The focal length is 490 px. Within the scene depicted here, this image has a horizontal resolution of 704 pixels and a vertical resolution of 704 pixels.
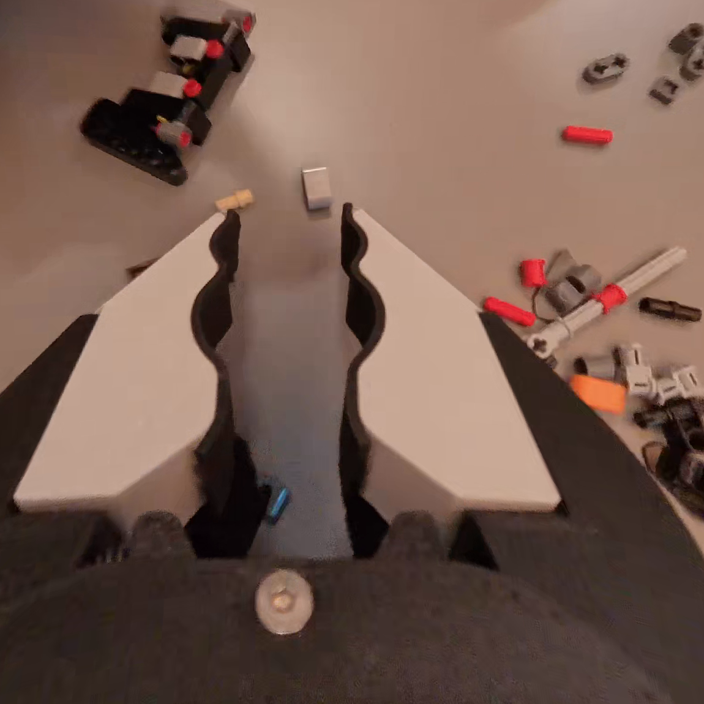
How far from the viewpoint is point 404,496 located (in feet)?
0.25

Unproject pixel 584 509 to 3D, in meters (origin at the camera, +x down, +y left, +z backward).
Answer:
(0.018, -0.028, -0.071)

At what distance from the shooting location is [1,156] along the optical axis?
0.484 ft

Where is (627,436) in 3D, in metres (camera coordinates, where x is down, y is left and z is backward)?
(0.021, -0.081, -0.170)

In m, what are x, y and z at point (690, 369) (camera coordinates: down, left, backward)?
(0.001, -0.099, -0.166)

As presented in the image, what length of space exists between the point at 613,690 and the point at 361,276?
71 millimetres

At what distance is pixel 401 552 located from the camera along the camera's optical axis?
0.06m

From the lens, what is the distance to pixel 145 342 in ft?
0.27

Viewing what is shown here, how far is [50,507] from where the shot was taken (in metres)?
0.06

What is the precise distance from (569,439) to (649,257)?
0.12 m

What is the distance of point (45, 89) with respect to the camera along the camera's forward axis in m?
0.15

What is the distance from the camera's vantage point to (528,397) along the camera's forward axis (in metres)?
0.08

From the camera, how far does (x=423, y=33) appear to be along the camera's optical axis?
169 millimetres

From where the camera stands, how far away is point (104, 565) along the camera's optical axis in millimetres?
54
